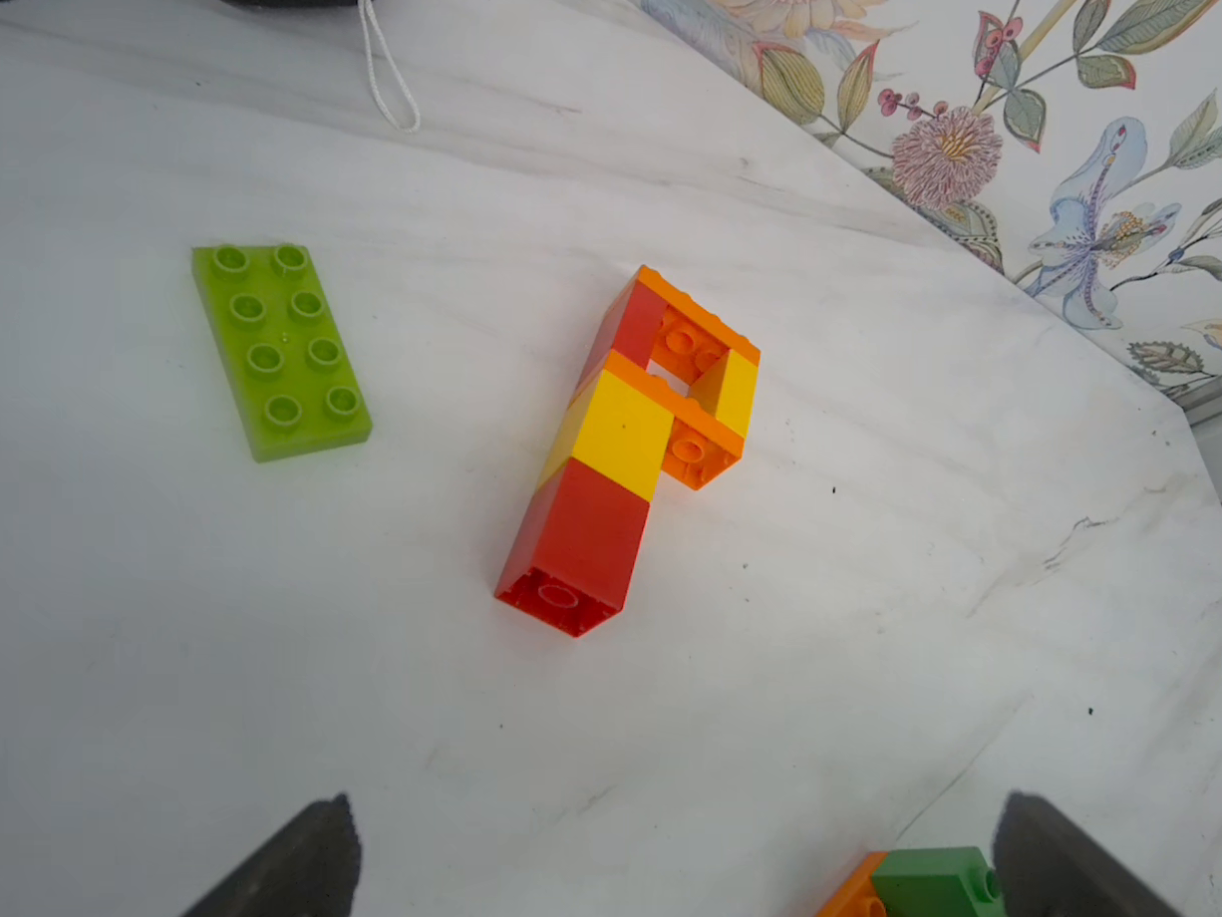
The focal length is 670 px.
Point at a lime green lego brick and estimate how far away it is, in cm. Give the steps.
Position in the image: (286, 360)
Edges: (248, 247), (316, 450)
Apparent span = sqrt((316 - 248)^2 + (450 - 247)^2) = 214 px
Real span: about 6.5 cm
Depth = focal length * real span / apparent span = 670 * 6.5 / 214 = 20.4 cm
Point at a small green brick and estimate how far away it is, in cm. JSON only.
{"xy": [938, 887], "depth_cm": 21.7}
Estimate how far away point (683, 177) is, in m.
0.372
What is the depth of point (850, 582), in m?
0.314
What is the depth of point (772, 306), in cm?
37.1
